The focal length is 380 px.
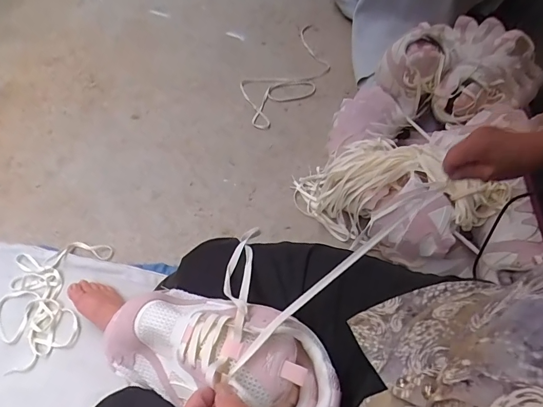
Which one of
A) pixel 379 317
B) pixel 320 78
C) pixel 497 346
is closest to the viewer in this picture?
pixel 497 346

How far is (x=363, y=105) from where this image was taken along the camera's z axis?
3.130ft

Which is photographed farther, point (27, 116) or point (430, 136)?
point (27, 116)

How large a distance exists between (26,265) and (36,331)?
157mm

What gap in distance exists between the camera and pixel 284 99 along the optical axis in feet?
3.856

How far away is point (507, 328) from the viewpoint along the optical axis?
21.5cm

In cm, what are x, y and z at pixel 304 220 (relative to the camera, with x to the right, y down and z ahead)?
(8.1, 4.1, 95.1)

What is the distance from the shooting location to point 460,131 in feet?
2.670

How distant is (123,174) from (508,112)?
920mm

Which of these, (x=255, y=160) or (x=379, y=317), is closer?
(x=379, y=317)

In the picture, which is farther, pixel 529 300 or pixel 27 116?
pixel 27 116

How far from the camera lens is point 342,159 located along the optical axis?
33.91 inches

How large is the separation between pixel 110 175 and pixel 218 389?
0.817 m

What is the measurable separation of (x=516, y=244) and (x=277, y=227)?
0.494m

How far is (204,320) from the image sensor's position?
38.2 cm

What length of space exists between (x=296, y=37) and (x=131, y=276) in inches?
36.96

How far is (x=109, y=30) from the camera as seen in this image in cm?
134.0

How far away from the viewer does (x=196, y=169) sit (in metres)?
1.018

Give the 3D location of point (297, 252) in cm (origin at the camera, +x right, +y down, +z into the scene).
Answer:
(3.2, 6.1, 47.1)

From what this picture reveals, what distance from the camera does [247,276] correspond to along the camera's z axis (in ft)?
1.390

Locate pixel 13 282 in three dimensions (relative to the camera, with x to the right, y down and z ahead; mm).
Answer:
(-565, 173, 841)

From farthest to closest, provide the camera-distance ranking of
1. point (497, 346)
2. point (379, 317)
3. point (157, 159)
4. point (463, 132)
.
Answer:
point (157, 159), point (463, 132), point (379, 317), point (497, 346)

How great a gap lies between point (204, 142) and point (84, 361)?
0.595m
